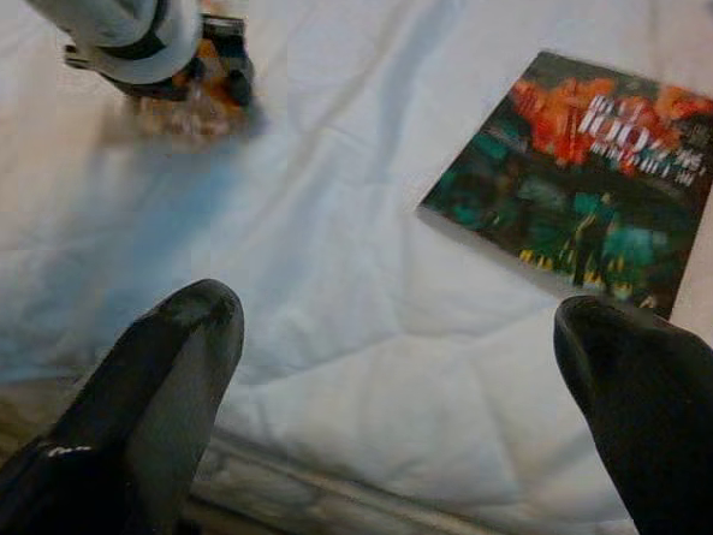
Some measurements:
Operator: Which is closer: point column 464, row 248, point column 154, row 357?
a. point column 154, row 357
b. point column 464, row 248
Robot: a.
Operator: depth from camera for point column 196, row 369
a. 0.077 m
b. 0.018 m
c. 0.037 m
Robot: a.
Operator: distance camera point column 172, row 384
a. 0.422 m
b. 0.068 m
c. 0.229 m
d. 0.124 m
Robot: b.
Operator: Is point column 207, row 354 or point column 136, row 271 the nearer one?
a. point column 136, row 271
b. point column 207, row 354
Robot: b.
Operator: Give me the depth of point column 23, row 40.
a. 0.378 m
b. 0.187 m
Robot: a.
Operator: Straight-line distance, point column 154, row 357 to point column 196, row 369?
Robot: 0.010 m
